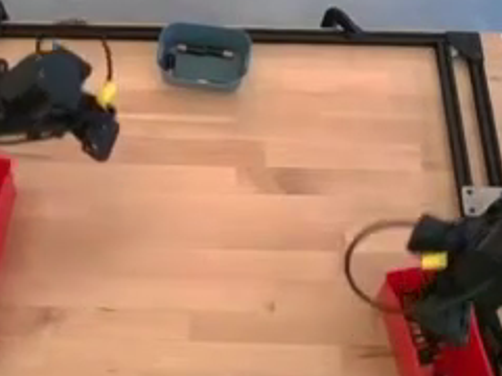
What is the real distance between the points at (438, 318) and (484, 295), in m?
0.070
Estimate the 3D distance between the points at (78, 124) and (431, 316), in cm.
47.4
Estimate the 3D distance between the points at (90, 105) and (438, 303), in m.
0.480
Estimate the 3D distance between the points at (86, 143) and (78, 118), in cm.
4.1
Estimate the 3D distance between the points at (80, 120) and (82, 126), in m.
0.012
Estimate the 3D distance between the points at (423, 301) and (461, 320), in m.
0.043
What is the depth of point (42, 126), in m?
0.820
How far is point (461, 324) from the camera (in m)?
0.727
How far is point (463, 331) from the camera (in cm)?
72.3
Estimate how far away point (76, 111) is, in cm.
85.9
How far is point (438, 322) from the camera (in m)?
0.721
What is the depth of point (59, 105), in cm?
83.3
